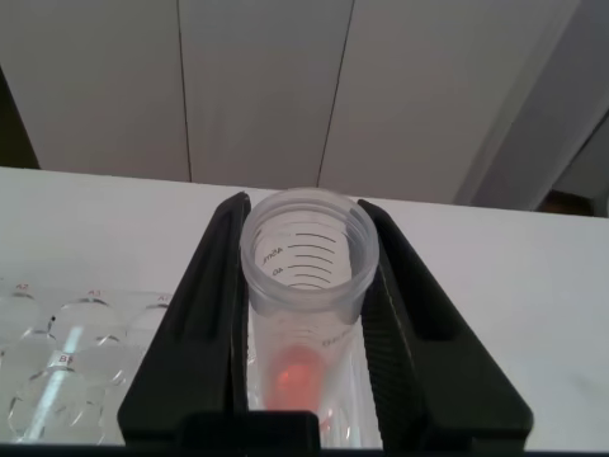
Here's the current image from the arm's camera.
- What is the distance between the camera and the surface at x=525, y=297?
Options: 32.2 cm | 52.3 cm
- 32.2 cm
- Check whether the distance from the camera to the surface at x=580, y=192 exceeds 70 cm.
Options: Yes | No
- Yes
- How far does the surface at x=61, y=152 sit from the surface at x=534, y=243?
Options: 351.3 cm | 194.5 cm | 634.5 cm | 107.7 cm
- 107.7 cm
- I'd like to know the distance between the surface at x=525, y=297 and the surface at x=83, y=404.
Options: 14.8 cm | 30.2 cm
- 30.2 cm
- Is the surface at x=591, y=149 set back farther from the camera than the surface at x=61, y=152?
Options: Yes | No
- Yes
- Between the surface at x=83, y=404 and the surface at x=534, y=243, which is nearer the lens?
Options: the surface at x=83, y=404 | the surface at x=534, y=243
- the surface at x=83, y=404
